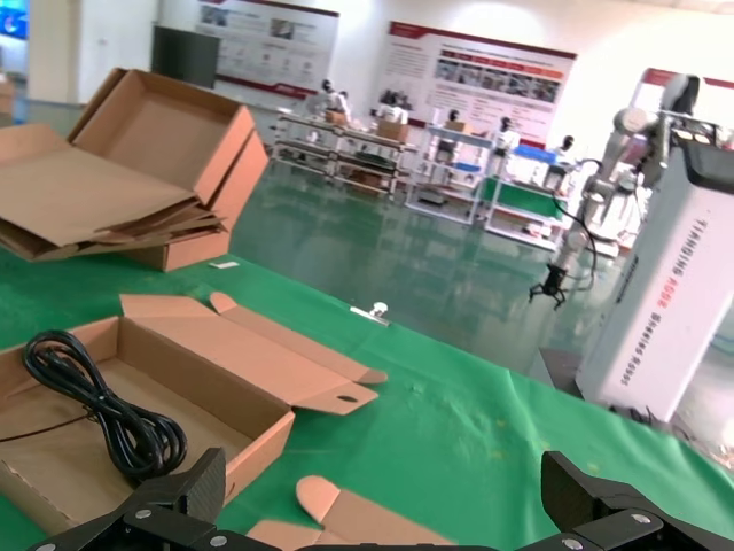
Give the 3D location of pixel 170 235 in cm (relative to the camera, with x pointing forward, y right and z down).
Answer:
(72.1, -32.0, -6.7)

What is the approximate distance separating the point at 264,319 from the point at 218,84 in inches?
276.75

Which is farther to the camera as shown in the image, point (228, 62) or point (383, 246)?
point (228, 62)

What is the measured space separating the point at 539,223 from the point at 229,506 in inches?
218.72

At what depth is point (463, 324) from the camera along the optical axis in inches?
109.38

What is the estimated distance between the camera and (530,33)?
5520 mm

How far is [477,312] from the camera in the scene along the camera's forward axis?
9.969ft

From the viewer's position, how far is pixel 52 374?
0.400 meters

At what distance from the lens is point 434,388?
631mm

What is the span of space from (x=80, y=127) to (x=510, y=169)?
5.364 m

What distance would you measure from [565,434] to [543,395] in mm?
88

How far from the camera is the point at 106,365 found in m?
0.507

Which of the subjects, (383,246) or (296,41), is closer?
(383,246)

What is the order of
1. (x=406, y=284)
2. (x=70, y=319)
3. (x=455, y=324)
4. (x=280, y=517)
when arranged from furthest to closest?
(x=406, y=284), (x=455, y=324), (x=70, y=319), (x=280, y=517)

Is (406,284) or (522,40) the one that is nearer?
(406,284)

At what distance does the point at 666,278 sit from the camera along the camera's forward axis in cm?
133.3

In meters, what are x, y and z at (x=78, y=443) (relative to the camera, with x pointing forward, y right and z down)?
(0.398, -0.261, 0.149)

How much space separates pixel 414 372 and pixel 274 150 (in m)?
5.988

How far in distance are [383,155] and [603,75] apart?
2781mm

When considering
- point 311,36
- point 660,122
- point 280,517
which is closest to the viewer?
point 280,517

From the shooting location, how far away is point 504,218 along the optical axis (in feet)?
18.183

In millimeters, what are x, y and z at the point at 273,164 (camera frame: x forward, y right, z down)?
(6323, -1348, -1583)

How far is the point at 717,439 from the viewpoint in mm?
2239
